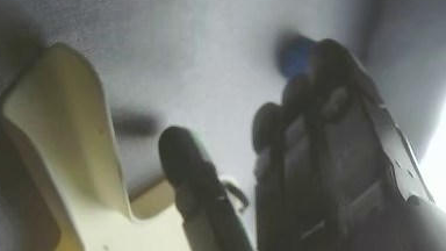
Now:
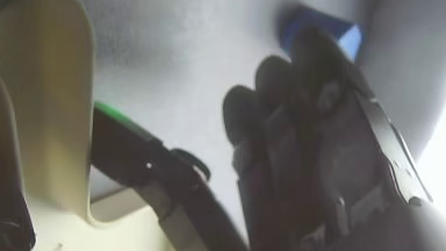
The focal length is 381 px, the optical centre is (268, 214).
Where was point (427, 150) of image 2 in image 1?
[420, 167]
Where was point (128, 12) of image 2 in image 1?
[146, 54]
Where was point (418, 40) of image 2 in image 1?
[410, 64]
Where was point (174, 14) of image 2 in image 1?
[186, 53]
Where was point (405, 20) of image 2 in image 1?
[398, 46]
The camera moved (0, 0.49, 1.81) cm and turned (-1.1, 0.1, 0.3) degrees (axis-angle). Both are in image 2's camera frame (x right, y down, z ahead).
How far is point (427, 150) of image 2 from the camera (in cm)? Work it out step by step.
Match in image 1: (420, 167)
Lens distortion: small
Without the rotation = (420, 167) rotated by (1.1, -0.1, -0.3) degrees = (419, 159)
Shift in y = 159 − 150 = 9 px, too small to triangulate
Estimated depth ≈ 34.9 cm
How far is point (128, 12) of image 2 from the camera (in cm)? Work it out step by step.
Match in image 1: (146, 54)
Lens distortion: small
Without the rotation = (146, 54) rotated by (1.1, -0.1, -0.3) degrees = (143, 46)
Shift in y = 46 − 12 = 34 px
Pixels from centre = 46 − 214 = -168 px
Depth = (focal length × move down − pixels from centre × move ahead) / shift = (381 × 0.49 − (-168) × 1.81) / 34 = (186.69 − (-304.08)) / 34 = 490.77 / 34 = 14.4 cm
